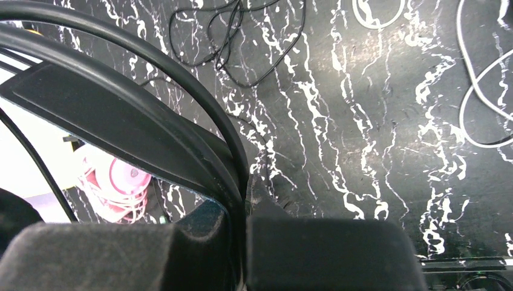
### How much does the wrist need to advance for the fingertips to be even with the pink headphones?
18.6cm

### What lateral offset separates the pink headphones from the gripper's fingertips?
26.1cm to the left

